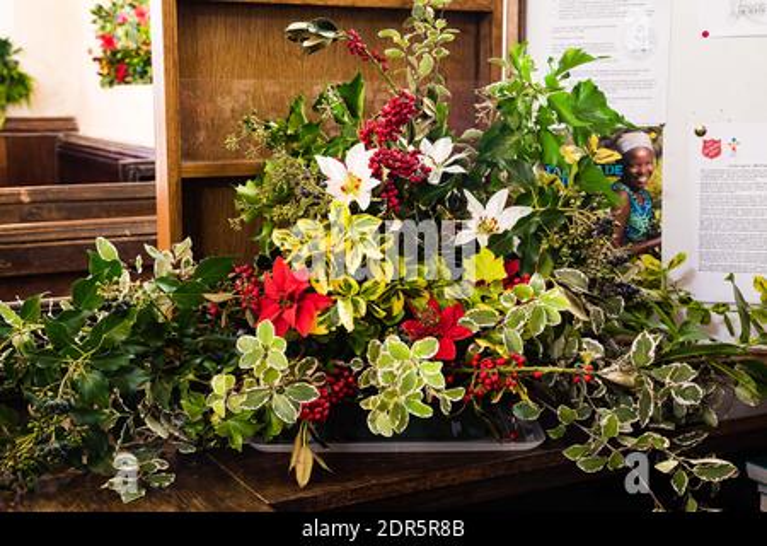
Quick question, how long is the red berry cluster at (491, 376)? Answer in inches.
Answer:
3.9 in
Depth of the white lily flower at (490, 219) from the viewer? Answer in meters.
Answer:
2.329 m
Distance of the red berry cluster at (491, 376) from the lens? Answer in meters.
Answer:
2.265 m
